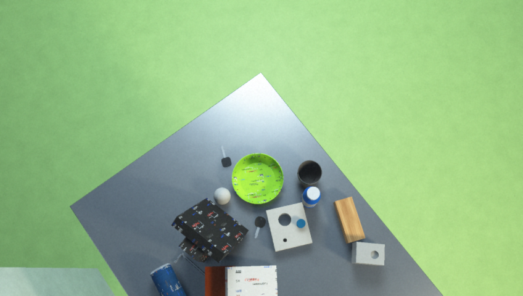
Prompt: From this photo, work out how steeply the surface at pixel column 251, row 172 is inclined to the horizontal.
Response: 0°

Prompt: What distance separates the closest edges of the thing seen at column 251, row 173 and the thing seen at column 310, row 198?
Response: 2.1 inches

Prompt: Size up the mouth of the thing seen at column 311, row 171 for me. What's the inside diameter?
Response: 2.3 inches

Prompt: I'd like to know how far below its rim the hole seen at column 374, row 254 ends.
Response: 0.3 inches

